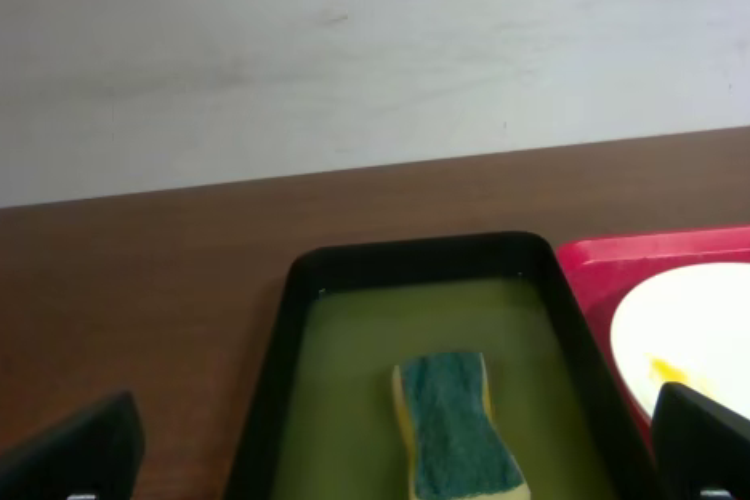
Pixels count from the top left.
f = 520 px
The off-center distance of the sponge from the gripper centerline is 3 centimeters to the right.
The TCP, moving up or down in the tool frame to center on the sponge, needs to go 13 centimeters down.
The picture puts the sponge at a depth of 23 centimeters.
